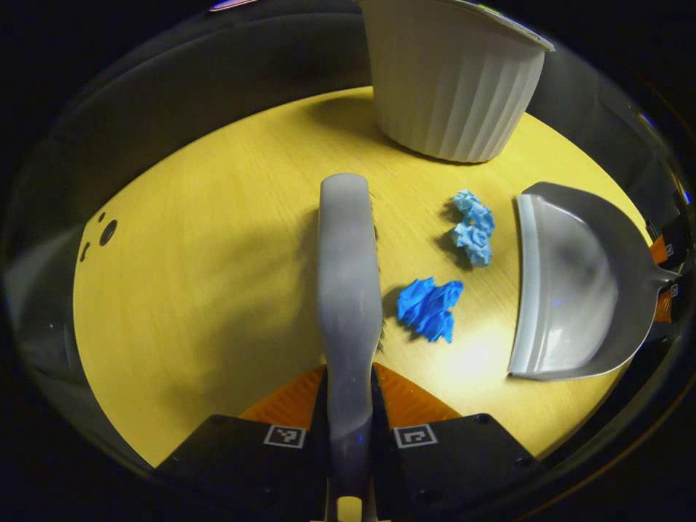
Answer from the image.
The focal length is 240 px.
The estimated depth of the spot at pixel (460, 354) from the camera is 14.2 cm.
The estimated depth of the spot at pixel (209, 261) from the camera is 17.3 cm.
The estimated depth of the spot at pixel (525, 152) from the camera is 22.3 cm.
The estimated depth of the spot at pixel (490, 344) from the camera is 14.3 cm.
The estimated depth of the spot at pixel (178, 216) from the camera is 19.6 cm.
